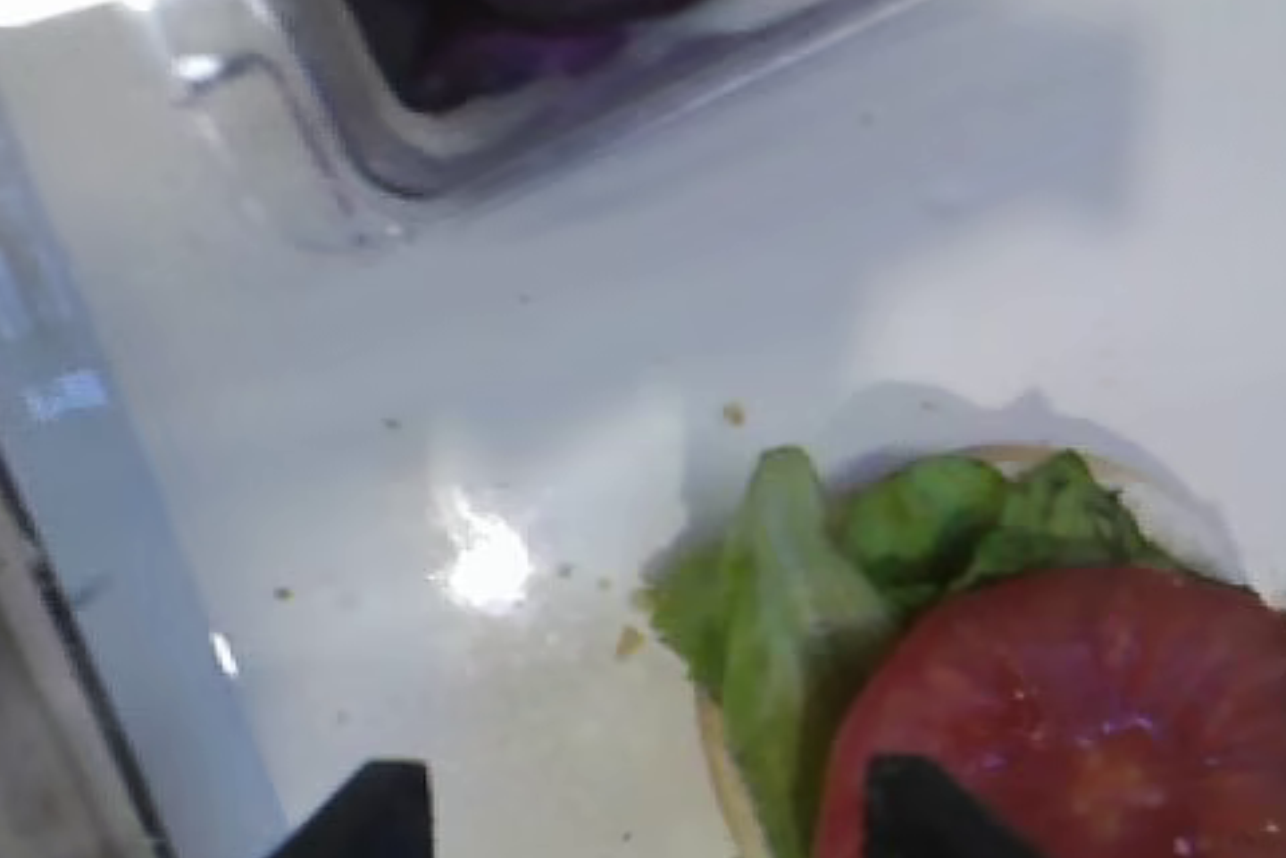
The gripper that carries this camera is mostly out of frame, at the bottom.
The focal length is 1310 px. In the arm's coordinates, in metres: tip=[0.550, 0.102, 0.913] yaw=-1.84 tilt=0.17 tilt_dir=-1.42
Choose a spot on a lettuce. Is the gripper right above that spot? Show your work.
Lettuce: at (783, 626)
Where the gripper would land: (557, 581)
Error right in the picture ≈ 0.026 m
Error up in the picture ≈ 0.003 m
Picture right, in the arm's axes = (cos(yaw), sin(yaw)) = (cos(-1.84), sin(-1.84)) = (-0.266, -0.964)
Picture up, in the arm's axes = (-sin(yaw), cos(yaw)) = (0.964, -0.266)
Move = error right * picture right + error up * picture up = 0.026 * (-0.266, -0.964) + 0.003 * (0.964, -0.266) = (-0.004, -0.026) m
New position = tip + move = (0.550, 0.102) + (-0.004, -0.026) = (0.546, 0.076) m
Length of the move = sqrt((-0.004)^2 + (-0.026)^2) = 0.026 m
Lined up (within 0.02 m)? 0.026 >= 0.02, so no
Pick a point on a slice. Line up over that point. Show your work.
Slice: at (1078, 762)
Where the gripper would land: (557, 581)
Error right in the picture ≈ 0.063 m
Error up in the picture ≈ -0.015 m
Picture right, in the arm's axes = (cos(yaw), sin(yaw)) = (cos(-1.84), sin(-1.84)) = (-0.266, -0.964)
Picture up, in the arm's axes = (-sin(yaw), cos(yaw)) = (0.964, -0.266)
Move = error right * picture right + error up * picture up = 0.063 * (-0.266, -0.964) + (-0.015) * (0.964, -0.266) = (-0.031, -0.057) m
New position = tip + move = (0.550, 0.102) + (-0.031, -0.057) = (0.519, 0.045) m
Length of the move = sqrt((-0.031)^2 + (-0.057)^2) = 0.065 m
Already lined up (within 0.02 m)? 0.065 >= 0.02, so no
